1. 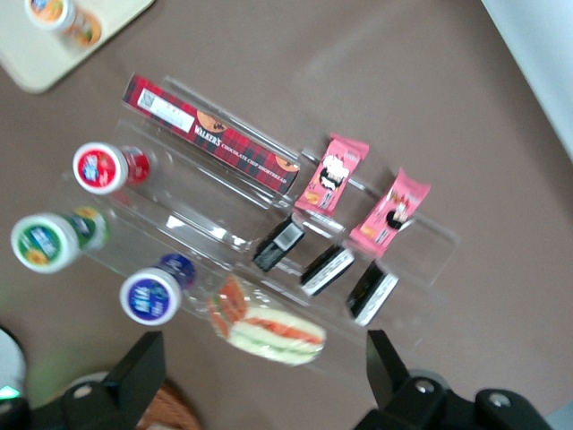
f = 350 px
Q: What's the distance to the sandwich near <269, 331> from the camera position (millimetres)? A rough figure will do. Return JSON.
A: {"result_mm": 352}
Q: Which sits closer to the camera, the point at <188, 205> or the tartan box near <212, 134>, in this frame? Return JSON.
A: {"result": "tartan box near <212, 134>"}
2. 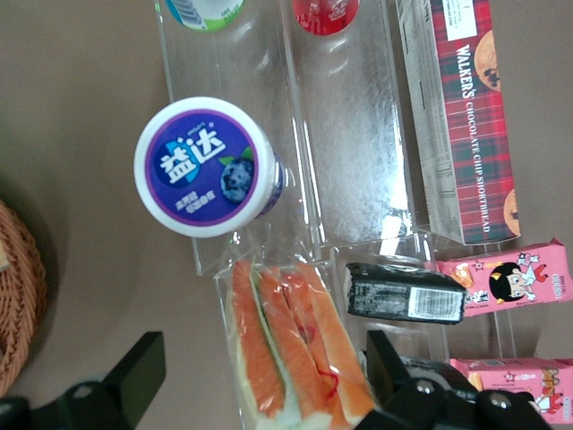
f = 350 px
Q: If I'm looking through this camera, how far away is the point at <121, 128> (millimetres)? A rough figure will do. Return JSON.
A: {"result_mm": 370}
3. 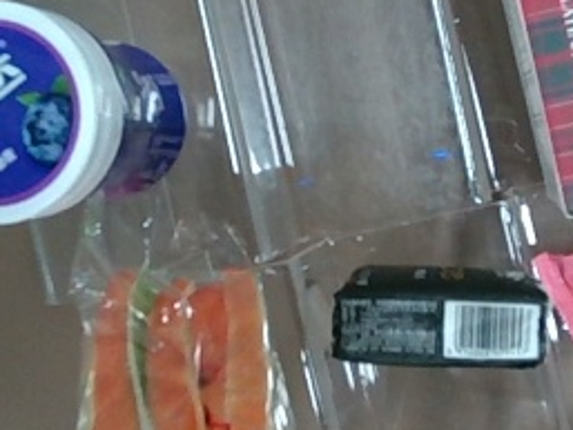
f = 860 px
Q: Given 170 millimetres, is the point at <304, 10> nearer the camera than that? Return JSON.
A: {"result": false}
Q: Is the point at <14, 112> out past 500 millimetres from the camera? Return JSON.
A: {"result": false}
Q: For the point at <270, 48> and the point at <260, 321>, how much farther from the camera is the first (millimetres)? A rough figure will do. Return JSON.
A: {"result_mm": 170}
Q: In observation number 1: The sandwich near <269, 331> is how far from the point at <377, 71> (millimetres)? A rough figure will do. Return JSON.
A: {"result_mm": 413}
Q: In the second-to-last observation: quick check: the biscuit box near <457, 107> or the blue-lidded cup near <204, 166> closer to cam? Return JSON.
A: {"result": "blue-lidded cup"}
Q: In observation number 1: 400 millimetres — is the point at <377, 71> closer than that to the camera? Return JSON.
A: {"result": false}
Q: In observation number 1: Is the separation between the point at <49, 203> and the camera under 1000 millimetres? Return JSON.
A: {"result": true}
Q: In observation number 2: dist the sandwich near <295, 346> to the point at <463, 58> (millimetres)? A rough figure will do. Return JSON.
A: {"result_mm": 225}
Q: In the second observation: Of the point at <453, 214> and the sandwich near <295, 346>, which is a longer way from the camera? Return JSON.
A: {"result": "point at <453, 214>"}
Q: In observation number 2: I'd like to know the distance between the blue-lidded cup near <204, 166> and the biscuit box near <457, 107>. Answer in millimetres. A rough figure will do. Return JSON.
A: {"result_mm": 197}
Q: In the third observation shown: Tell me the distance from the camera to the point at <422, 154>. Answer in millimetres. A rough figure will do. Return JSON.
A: {"result_mm": 414}
